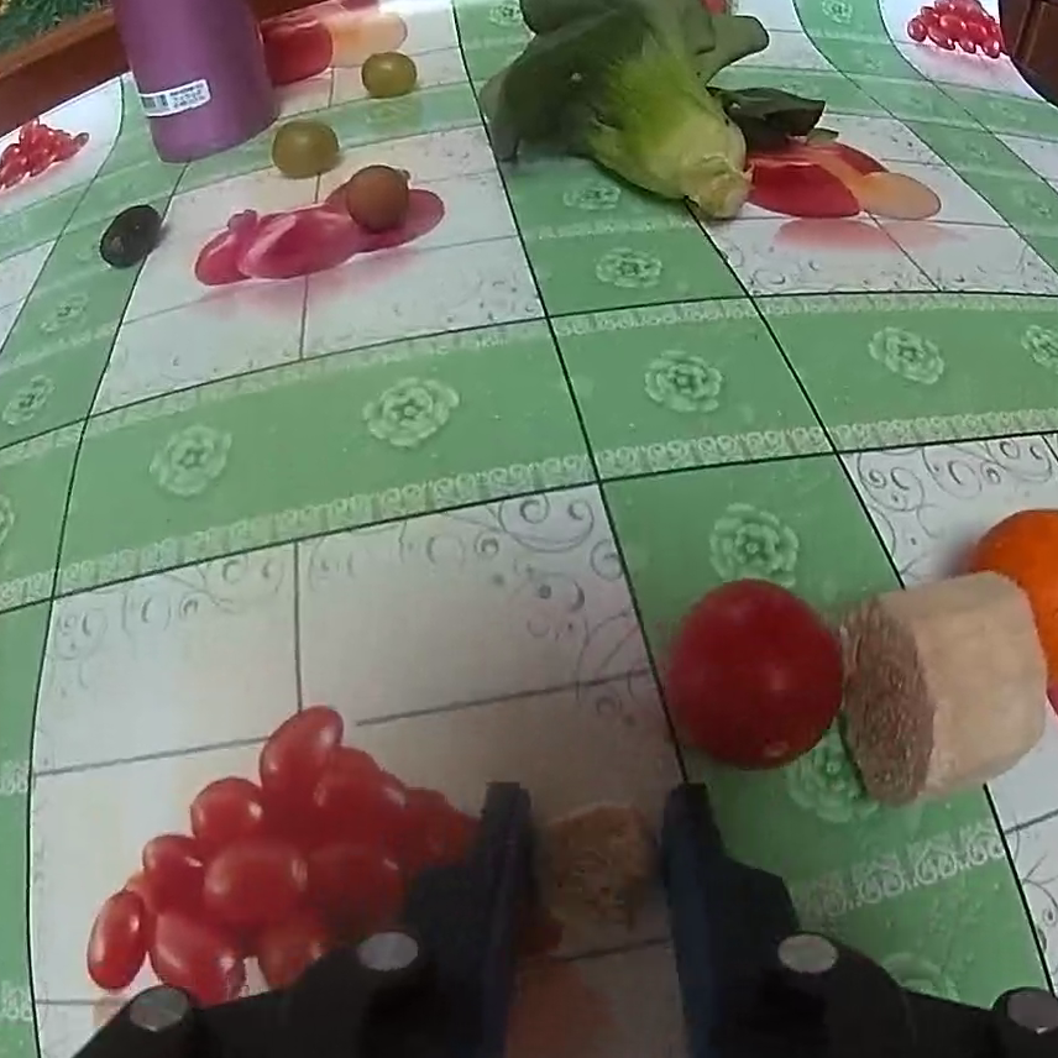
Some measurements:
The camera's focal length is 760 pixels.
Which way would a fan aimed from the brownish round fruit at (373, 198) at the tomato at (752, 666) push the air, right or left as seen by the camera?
right

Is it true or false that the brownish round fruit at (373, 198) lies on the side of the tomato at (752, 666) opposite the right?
true

